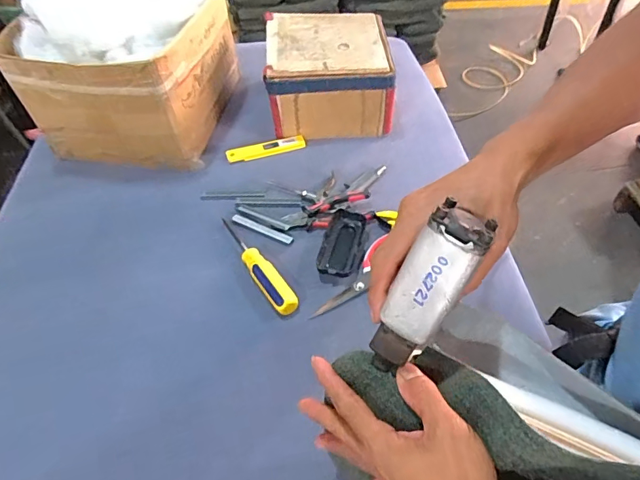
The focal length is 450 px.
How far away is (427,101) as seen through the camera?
877 millimetres

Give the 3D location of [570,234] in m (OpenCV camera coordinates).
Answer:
(0.979, -0.023, 1.671)

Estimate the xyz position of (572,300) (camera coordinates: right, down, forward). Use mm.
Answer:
(982, 234, 1664)

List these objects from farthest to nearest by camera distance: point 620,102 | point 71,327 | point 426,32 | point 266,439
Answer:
1. point 426,32
2. point 71,327
3. point 266,439
4. point 620,102

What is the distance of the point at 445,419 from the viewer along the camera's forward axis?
0.29 metres

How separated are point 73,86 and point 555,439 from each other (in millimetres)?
729

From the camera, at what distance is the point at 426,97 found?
2.894 feet

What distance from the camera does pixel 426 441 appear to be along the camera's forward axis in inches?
11.41

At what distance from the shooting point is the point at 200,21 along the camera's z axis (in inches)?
28.50

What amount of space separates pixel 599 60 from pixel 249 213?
1.650 ft

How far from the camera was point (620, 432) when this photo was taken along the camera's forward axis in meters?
0.29

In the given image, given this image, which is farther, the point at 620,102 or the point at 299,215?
the point at 299,215

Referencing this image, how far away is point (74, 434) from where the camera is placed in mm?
558

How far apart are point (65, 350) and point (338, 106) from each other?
1.756 ft

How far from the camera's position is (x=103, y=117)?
2.358 feet

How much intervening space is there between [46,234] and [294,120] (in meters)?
0.42

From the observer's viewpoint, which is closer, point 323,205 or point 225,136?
point 323,205

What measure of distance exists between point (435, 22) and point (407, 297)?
80.56 inches

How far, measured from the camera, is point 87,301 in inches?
25.84

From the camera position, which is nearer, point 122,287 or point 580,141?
point 580,141

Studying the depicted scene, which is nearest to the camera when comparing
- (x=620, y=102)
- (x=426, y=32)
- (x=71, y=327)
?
(x=620, y=102)

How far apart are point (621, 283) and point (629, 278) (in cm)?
3.5

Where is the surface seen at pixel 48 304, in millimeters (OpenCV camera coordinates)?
(-364, 87, 658)
